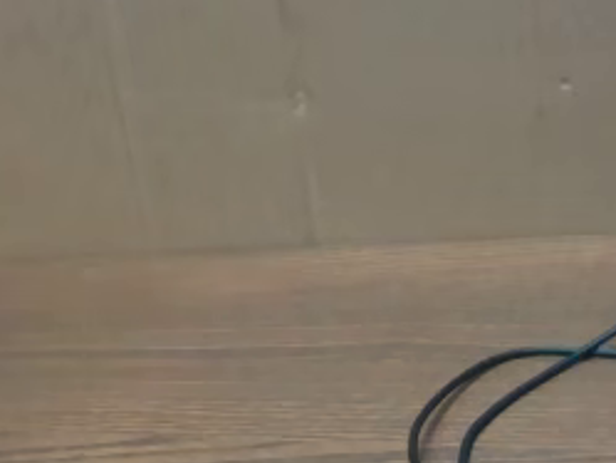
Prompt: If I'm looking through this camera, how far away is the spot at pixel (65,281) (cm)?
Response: Approximately 67.5 centimetres.

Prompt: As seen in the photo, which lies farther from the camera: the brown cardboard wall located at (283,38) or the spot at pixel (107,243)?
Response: The spot at pixel (107,243), I'd say.

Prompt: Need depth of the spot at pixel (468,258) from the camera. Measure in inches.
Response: Somewhere near 23.7 inches.

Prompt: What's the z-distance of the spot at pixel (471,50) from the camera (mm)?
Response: 582 millimetres, roughly.

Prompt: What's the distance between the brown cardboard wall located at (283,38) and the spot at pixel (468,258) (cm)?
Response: Around 21.4 centimetres, point to point.

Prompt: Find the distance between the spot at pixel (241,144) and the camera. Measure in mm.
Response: Looks like 649 millimetres.

